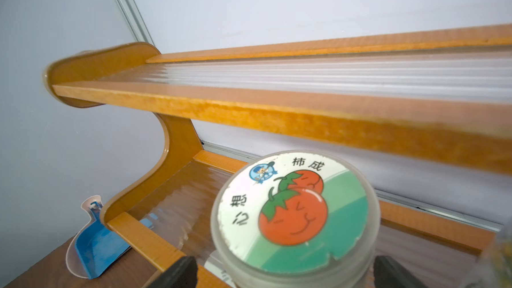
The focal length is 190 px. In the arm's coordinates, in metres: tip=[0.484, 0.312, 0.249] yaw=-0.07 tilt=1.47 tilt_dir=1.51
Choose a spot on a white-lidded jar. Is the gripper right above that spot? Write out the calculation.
White-lidded jar: at (295, 215)
Where the gripper would land: (277, 267)
Error right in the image ≈ 0.012 m
Error up in the image ≈ 0.014 m
Image right, in the arm's axes = (cos(yaw), sin(yaw)) = (cos(-0.07), sin(-0.07)) = (0.998, -0.070)
Image up, in the arm's axes = (-sin(yaw), cos(yaw)) = (0.070, 0.998)
Move = error right × image right + error up × image up = 0.012 × (0.998, -0.070) + 0.014 × (0.070, 0.998) = (0.013, 0.013) m
New position = tip + move = (0.484, 0.312) + (0.013, 0.013) = (0.497, 0.325) m
Length of the move = √(0.013² + 0.013²) = 0.018 m
Lined up (within 0.02 m)? 0.018 < 0.02, so yes
